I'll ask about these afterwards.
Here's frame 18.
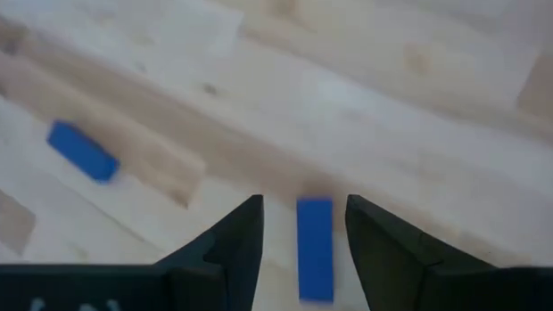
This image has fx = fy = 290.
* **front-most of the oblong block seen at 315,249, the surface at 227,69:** oblong block seen at 315,249
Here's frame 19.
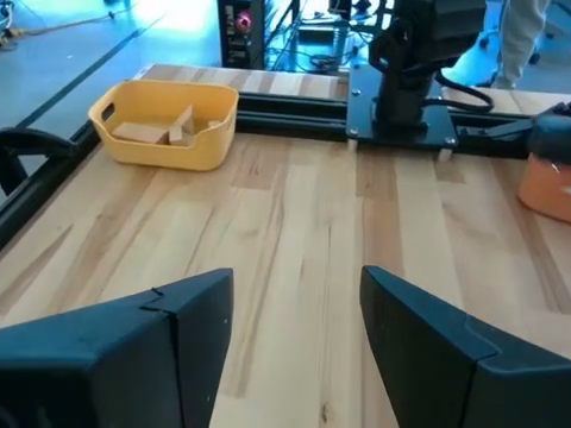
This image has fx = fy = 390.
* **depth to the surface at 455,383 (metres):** 0.064
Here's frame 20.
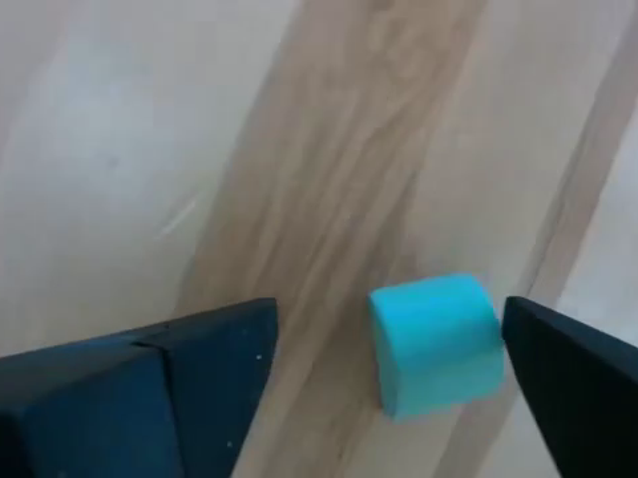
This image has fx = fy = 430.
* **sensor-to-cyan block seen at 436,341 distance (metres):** 0.105
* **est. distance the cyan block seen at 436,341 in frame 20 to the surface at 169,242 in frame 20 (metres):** 0.071
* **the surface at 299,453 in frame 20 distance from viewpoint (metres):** 0.118
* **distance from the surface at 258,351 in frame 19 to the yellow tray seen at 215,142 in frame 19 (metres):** 0.225
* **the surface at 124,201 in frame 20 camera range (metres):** 0.106
